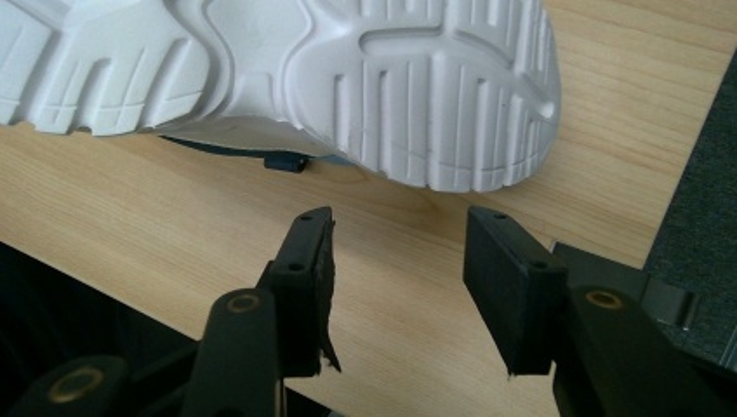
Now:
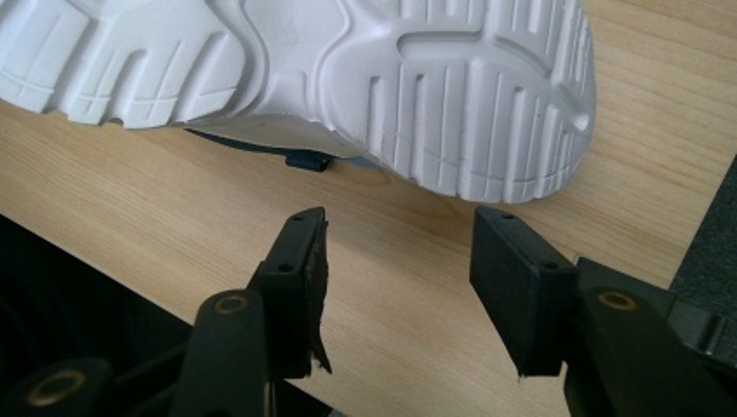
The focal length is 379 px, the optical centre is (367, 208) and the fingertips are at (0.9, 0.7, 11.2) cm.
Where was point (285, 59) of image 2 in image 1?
[251, 62]
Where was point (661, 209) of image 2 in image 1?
[631, 191]
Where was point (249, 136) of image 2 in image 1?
[223, 140]
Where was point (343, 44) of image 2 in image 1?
[306, 44]
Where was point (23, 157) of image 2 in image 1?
[2, 174]
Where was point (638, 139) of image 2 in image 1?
[605, 125]
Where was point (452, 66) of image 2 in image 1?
[415, 61]
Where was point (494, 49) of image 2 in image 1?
[455, 43]
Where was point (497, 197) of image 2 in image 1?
[467, 186]
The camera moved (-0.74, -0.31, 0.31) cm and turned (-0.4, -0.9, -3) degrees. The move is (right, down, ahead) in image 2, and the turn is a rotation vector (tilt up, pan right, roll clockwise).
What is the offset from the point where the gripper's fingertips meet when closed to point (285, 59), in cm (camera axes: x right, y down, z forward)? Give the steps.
Match in image 1: (251, 62)
Lens distortion: small
With the camera's turn undone = (251, 62) rotated by (0.4, 0.9, 3) degrees = (265, 54)
Disparity in x = 265 - 285 = -20 px
Pixels from centre = 265 - 367 = -102 px
Depth = (focal length * move right - pixels from centre * move ahead) / disparity = (379 * (-0.74) - (-102) * 0.31) / (-20) = (-280.46 - (-31.62)) / (-20) = -248.84 / (-20) = 12.4 cm
Right of the camera = (x - centre x) * depth / focal length = (285 - 367) * 12.4 / 379 = -2.7 cm
Down from the camera = (y - centre y) * depth / focal length = (59 - 208) * 12.4 / 379 = -4.9 cm
From the fingertips = (right, down, depth) - fingertips = (-2.7, -4.9, 12.4) - (0.9, 0.7, 11.2) = (-3.6, -5.6, 1.2) cm
Would the fingertips close on that exact spot? no
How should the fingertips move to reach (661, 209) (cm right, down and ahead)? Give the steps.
Match in image 1: (631, 191)
Lens distortion: small
With the camera's turn undone = (631, 191) rotated by (0.4, 0.9, 3) degrees = (641, 202)
Disparity in x = 641 - 661 = -20 px
Pixels from centre = 641 - 367 = 274 px
Depth = (focal length * move right - pixels from centre * move ahead) / disparity = (379 * (-0.74) - 274 * 0.31) / (-20) = (-280.46 - 84.94) / (-20) = -365.4 / (-20) = 18.3 cm
Right of the camera ~ 14.4 cm
Down from the camera ~ 0.1 cm
From the fingertips = (right, down, depth) - fingertips = (14.4, 0.1, 18.3) - (0.9, 0.7, 11.2) = (13.5, -0.6, 7.1) cm
Would the fingertips close on that exact spot? no
